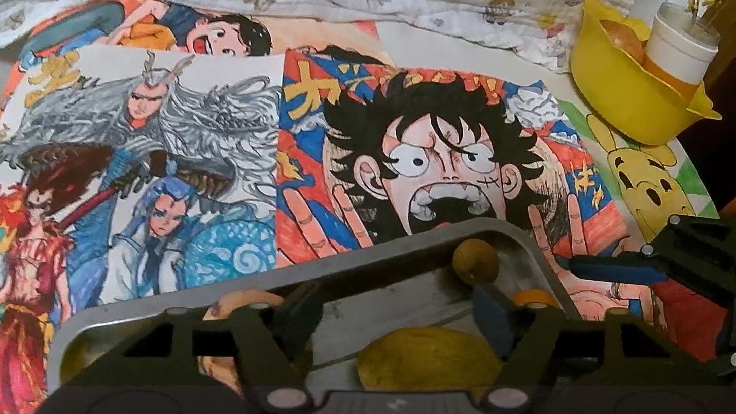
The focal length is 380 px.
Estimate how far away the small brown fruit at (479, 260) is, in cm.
23.0
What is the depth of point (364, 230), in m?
0.230
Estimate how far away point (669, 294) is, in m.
0.243
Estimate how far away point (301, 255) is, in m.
0.207
